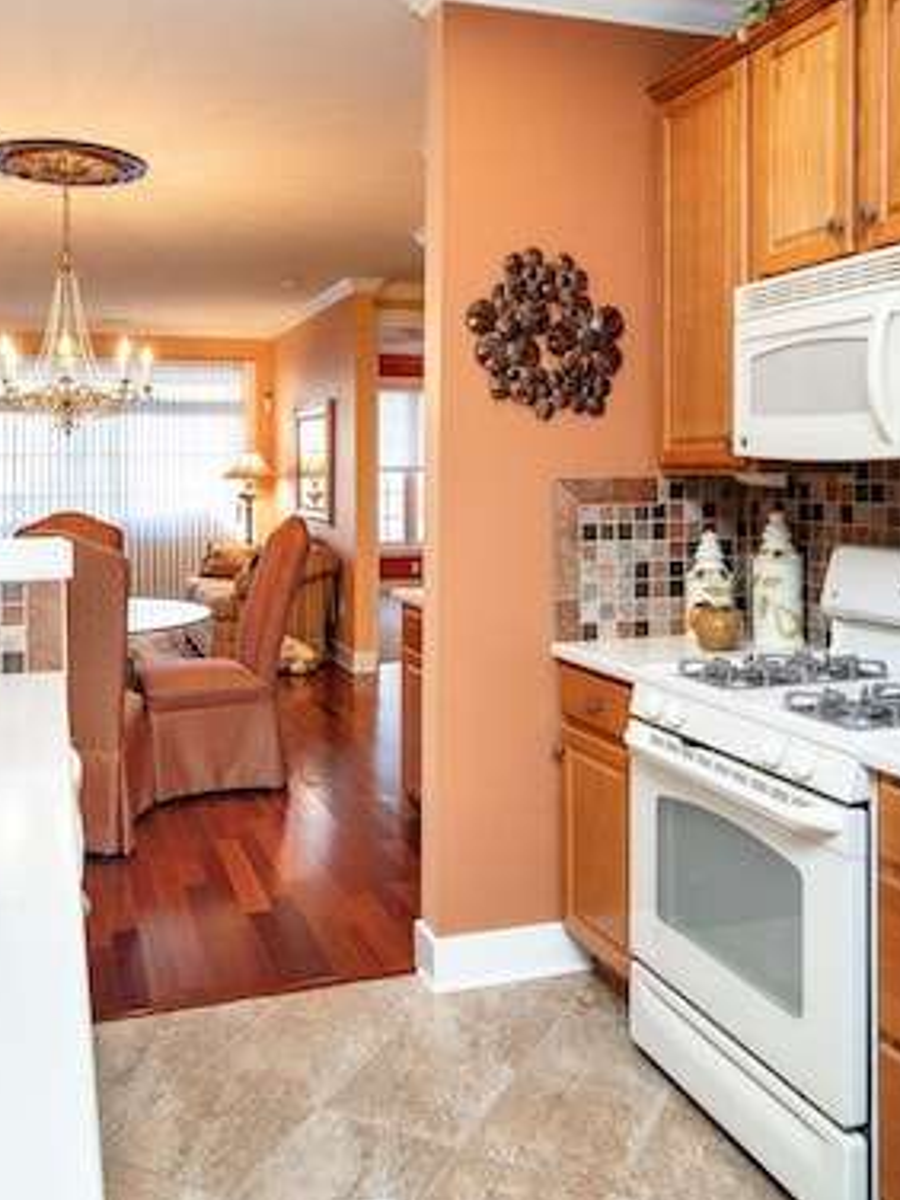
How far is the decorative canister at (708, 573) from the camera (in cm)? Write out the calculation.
Edge pixels: (710, 528), (715, 607)
Real size: about 20.1 cm
Size in the image = sqrt((715 - 710)^2 + (607 - 528)^2) = 79 px
Focal length: about 1180 px
Distance from the camera = focal length * real size / size in the image = 1180 * 20.1 / 79 = 300.2 cm
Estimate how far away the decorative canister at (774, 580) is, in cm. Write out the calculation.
Edge pixels: (778, 509), (777, 651)
Real size: about 34.6 cm
Size in the image = sqrt((778 - 777)^2 + (651 - 509)^2) = 142 px
Distance from the camera = focal length * real size / size in the image = 1180 * 34.6 / 142 = 287.5 cm
